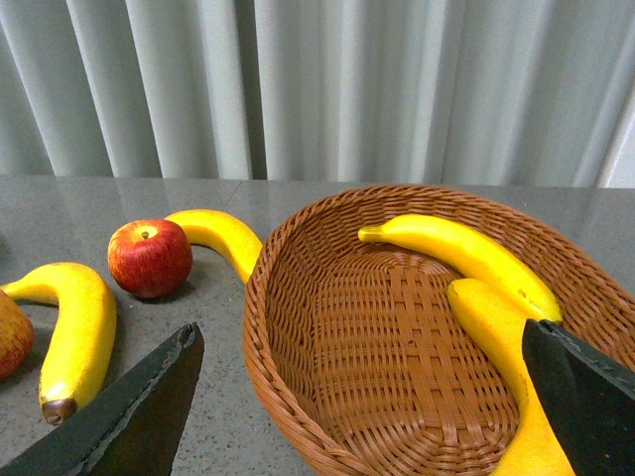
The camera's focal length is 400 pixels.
The wicker basket seen at (367, 372) is the goal; which way does the long yellow banana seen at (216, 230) move relative to the camera: farther or closer? -> closer
With the wicker basket seen at (367, 372) as the fixed target, is the apple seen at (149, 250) moved down or up in the image? -> down
Compared to the wicker basket seen at (367, 372), does the apple lie to the left or the right in this wrist-camera image? -> left
